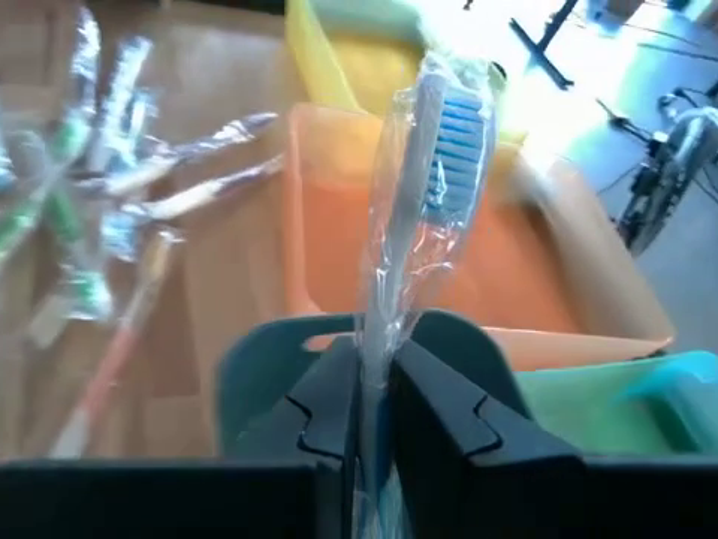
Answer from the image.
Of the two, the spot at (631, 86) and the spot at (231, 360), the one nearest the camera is the spot at (231, 360).
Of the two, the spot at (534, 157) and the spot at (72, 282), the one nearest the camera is the spot at (72, 282).
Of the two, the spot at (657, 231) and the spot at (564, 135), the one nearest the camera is the spot at (657, 231).
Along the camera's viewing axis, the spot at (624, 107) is 3.00 metres out.
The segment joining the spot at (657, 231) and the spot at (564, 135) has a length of 0.96 metres.
